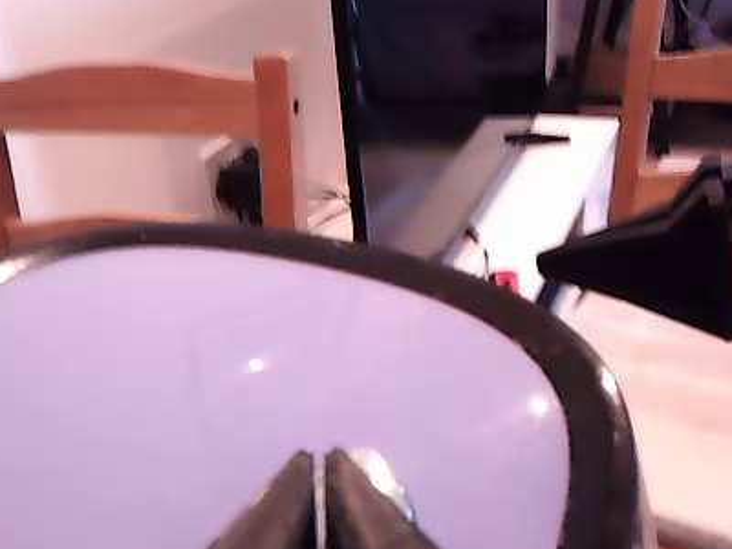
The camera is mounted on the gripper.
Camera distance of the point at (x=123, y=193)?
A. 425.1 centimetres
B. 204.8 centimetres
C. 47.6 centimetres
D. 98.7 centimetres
D

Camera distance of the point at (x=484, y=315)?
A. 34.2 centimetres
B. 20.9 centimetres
B

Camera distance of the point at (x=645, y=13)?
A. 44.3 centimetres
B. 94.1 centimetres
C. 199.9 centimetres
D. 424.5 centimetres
B

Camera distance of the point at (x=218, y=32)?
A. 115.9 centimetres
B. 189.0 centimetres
A

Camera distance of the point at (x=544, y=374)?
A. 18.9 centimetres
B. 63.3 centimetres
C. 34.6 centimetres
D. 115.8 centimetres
A

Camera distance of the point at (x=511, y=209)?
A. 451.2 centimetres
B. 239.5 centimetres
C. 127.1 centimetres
C

